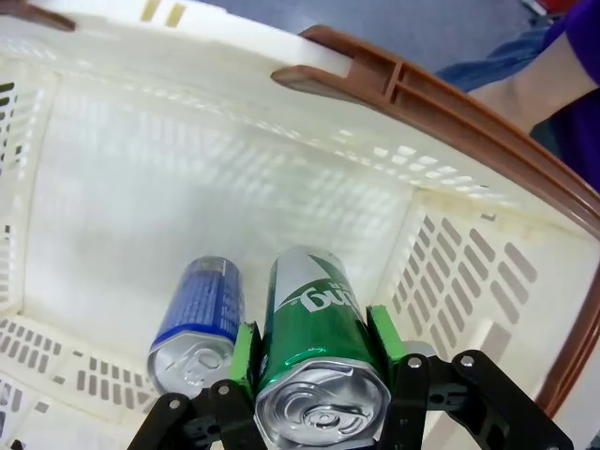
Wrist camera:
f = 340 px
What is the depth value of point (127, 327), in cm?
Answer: 27.9 cm.
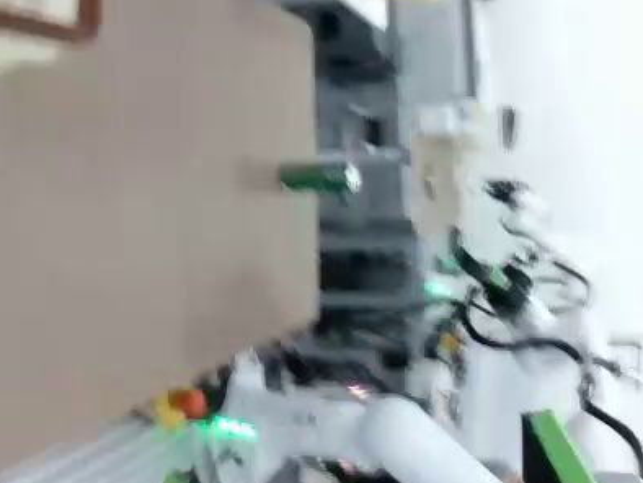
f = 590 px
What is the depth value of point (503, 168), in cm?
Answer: 422.5 cm.
